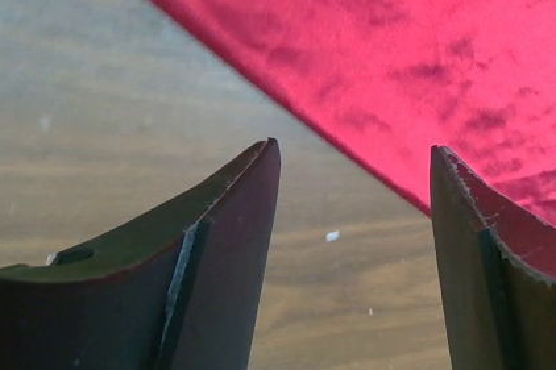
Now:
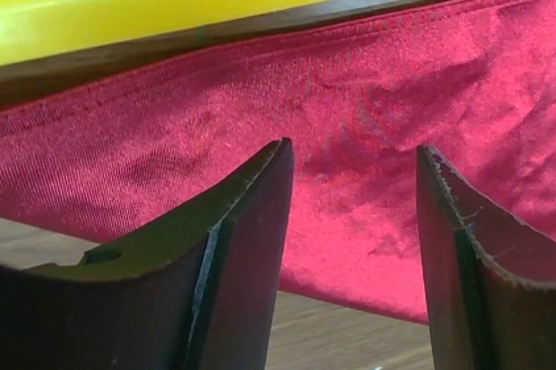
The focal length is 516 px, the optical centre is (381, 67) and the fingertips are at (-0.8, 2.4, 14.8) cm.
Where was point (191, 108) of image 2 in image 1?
out of view
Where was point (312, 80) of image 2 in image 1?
out of view
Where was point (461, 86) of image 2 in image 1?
out of view
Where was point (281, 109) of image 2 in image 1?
out of view
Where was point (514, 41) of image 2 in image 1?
out of view
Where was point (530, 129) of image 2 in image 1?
[486, 17]
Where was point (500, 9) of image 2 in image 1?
out of view
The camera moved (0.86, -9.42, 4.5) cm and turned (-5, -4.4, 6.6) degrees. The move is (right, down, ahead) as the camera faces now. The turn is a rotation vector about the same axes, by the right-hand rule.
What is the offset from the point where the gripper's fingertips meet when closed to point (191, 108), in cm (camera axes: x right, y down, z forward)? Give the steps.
In image 1: out of view, so can't triangulate
Depth by eye ≈ 17.1 cm
Right of the camera = (x - centre x) · depth / focal length = (191 - 381) · 17.1 / 516 = -6.3 cm
Down from the camera = (y - centre y) · depth / focal length = (108 - 67) · 17.1 / 516 = 1.4 cm
From the fingertips = (right, down, depth) - fingertips = (-6.3, 1.4, 17.1) - (-0.8, 2.4, 14.8) = (-5.5, -1.0, 2.3) cm
Between the fingers? no
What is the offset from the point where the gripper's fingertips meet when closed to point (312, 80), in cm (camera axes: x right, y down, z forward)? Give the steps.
In image 1: out of view, so can't triangulate
Depth by eye ≈ 18.5 cm
Right of the camera = (x - centre x) · depth / focal length = (312 - 381) · 18.5 / 516 = -2.5 cm
Down from the camera = (y - centre y) · depth / focal length = (80 - 67) · 18.5 / 516 = 0.5 cm
From the fingertips = (right, down, depth) - fingertips = (-2.5, 0.5, 18.5) - (-0.8, 2.4, 14.8) = (-1.7, -1.9, 3.7) cm
Between the fingers? no
